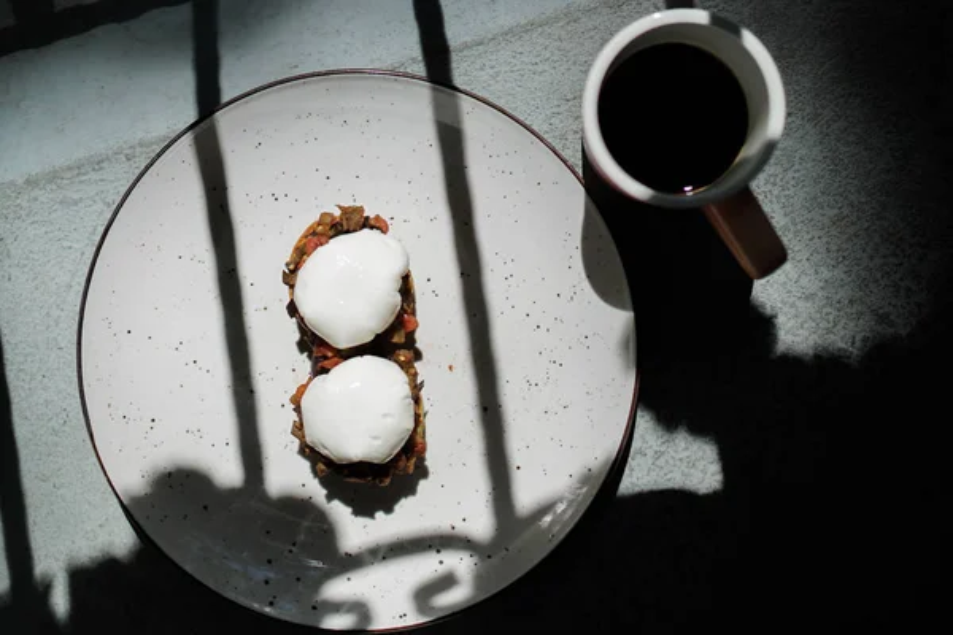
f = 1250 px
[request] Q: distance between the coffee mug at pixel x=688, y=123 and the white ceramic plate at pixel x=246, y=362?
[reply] 23.7 cm.
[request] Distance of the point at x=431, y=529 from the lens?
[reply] 59.8 cm.
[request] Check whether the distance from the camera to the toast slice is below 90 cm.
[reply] Yep.
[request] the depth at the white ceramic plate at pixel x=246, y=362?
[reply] 60.4 cm.
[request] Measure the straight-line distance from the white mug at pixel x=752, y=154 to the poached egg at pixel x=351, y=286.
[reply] 18.7 cm.
